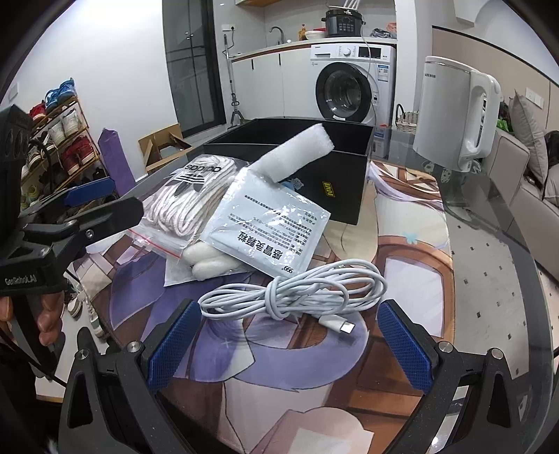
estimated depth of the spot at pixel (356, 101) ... 122 centimeters.
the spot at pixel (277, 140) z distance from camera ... 30 centimeters.
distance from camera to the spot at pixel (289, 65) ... 133 centimeters.
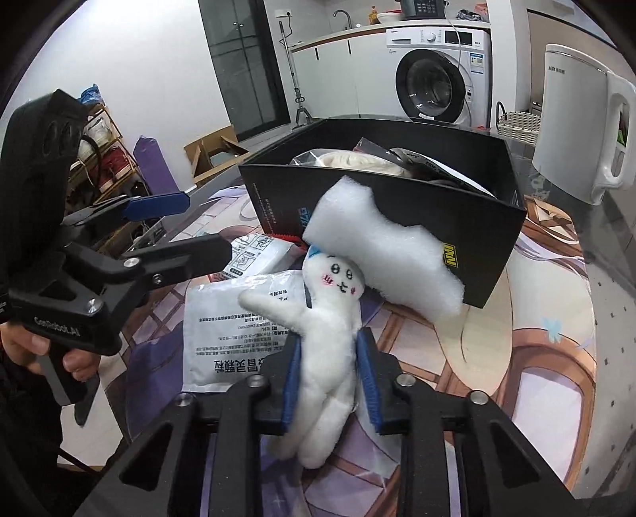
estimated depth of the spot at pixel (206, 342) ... 13 centimeters.
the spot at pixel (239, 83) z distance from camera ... 156 centimeters.
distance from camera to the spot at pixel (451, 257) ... 12 centimeters.
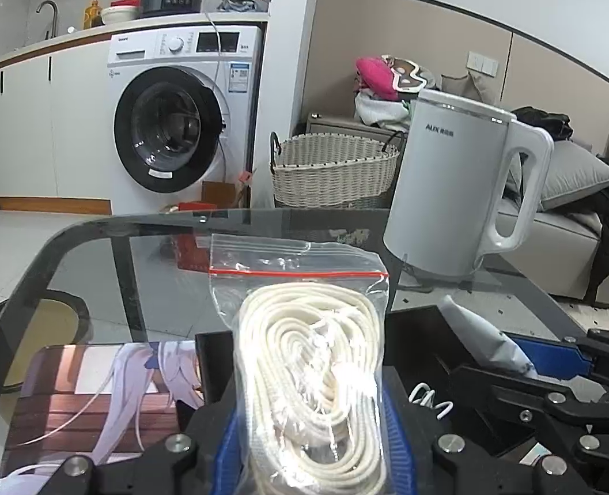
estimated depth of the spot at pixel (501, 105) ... 157 centimeters.
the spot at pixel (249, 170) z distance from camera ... 136 centimeters.
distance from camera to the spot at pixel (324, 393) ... 10 centimeters.
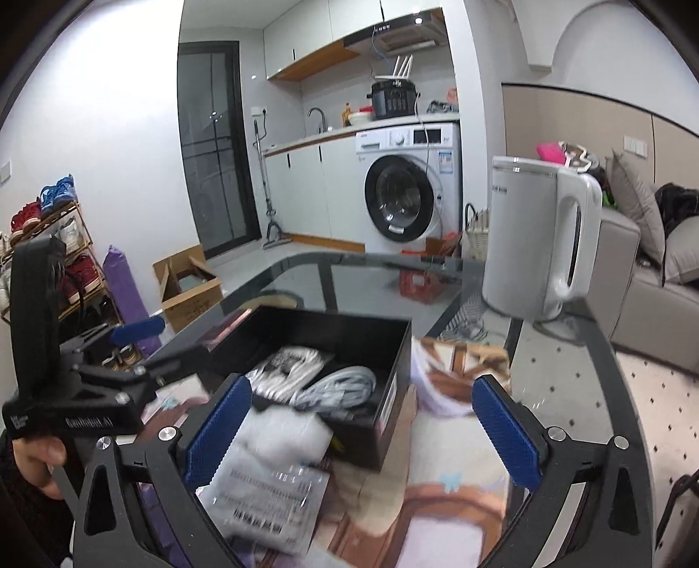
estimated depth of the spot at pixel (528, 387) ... 24 centimeters.
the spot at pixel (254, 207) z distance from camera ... 224 centimeters.
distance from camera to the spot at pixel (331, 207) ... 185 centimeters.
